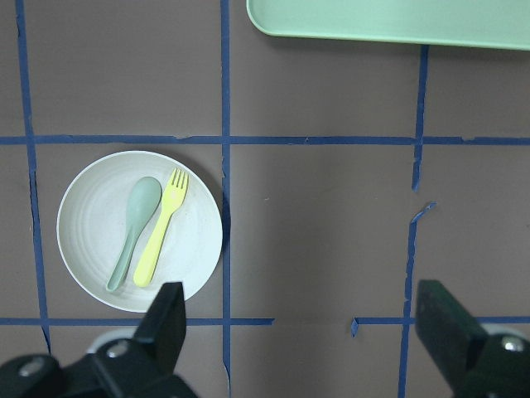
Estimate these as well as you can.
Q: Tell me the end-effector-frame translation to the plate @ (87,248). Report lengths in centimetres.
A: left: 25.2 / down: 9.3 / forward: 31.3
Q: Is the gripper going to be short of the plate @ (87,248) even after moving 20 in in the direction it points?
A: No.
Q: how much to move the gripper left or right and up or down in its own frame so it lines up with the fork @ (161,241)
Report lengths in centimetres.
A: left: 15.6 / down: 8.2
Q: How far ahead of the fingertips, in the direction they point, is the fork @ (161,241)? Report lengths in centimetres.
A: 30.9
